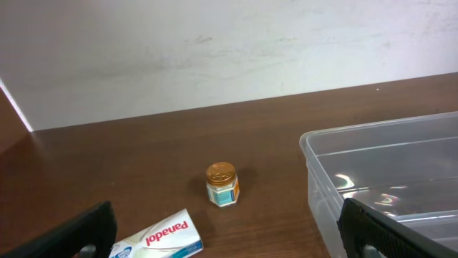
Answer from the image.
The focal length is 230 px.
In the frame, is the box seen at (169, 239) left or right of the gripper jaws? Left.
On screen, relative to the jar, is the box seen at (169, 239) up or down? Down.
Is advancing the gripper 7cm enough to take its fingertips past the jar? No.
